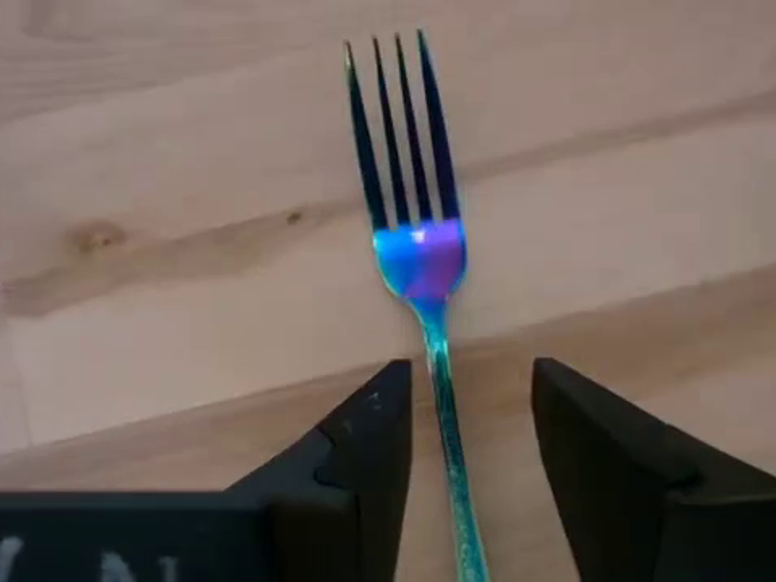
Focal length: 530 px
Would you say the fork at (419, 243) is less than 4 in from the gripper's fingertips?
yes

